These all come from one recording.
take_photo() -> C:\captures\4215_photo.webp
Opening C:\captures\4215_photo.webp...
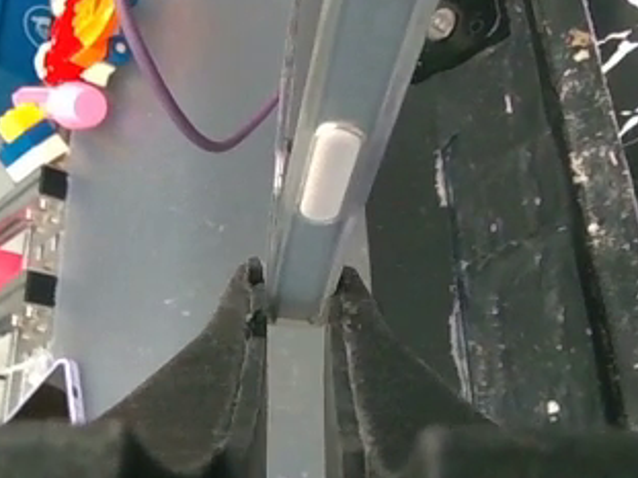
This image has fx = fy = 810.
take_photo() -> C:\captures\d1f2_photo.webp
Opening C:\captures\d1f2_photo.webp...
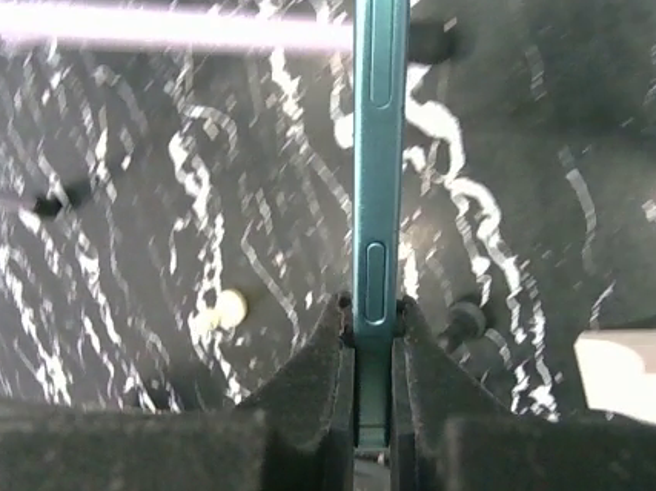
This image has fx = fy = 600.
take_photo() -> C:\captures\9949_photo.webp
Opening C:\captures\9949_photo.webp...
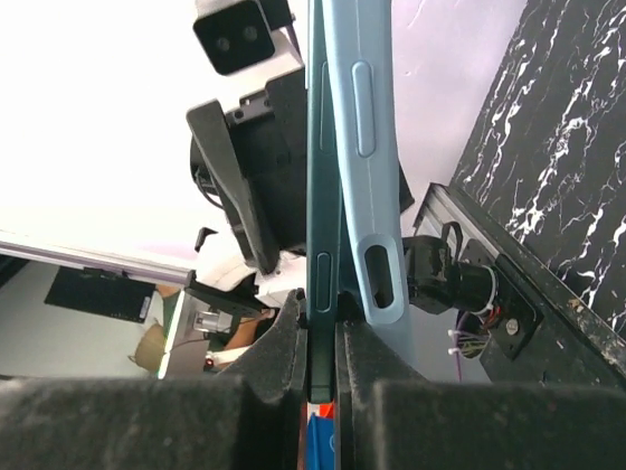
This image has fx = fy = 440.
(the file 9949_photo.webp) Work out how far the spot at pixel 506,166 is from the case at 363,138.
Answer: Around 58.1cm.
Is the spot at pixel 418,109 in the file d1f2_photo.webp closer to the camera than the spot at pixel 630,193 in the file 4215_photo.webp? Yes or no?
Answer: Yes.
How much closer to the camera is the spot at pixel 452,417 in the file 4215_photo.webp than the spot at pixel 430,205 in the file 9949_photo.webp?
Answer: 74.1cm.
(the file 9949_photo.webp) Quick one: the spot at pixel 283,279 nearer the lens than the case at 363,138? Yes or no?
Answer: No.
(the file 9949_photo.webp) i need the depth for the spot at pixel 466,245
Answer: Around 65.1cm.
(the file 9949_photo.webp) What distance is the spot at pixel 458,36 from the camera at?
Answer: Around 70.4cm.
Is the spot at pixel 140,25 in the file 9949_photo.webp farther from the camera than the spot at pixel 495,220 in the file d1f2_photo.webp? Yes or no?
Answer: Yes.
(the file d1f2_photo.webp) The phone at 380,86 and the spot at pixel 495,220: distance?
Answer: Around 18.4cm.
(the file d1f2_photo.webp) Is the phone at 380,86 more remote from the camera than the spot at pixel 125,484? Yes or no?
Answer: Yes.
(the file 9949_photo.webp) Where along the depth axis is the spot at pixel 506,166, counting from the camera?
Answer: Around 60.2cm.
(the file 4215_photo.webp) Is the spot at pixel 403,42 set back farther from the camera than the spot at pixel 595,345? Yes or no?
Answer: No.
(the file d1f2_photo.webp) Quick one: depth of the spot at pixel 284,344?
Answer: Around 37.9cm.
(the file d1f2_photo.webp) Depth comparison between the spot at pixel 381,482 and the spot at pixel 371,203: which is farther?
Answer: The spot at pixel 381,482.
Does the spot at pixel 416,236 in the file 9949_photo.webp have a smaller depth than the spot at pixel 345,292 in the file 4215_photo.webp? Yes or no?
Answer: No.
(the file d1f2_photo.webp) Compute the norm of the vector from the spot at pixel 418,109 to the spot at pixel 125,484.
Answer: Around 25.2cm.
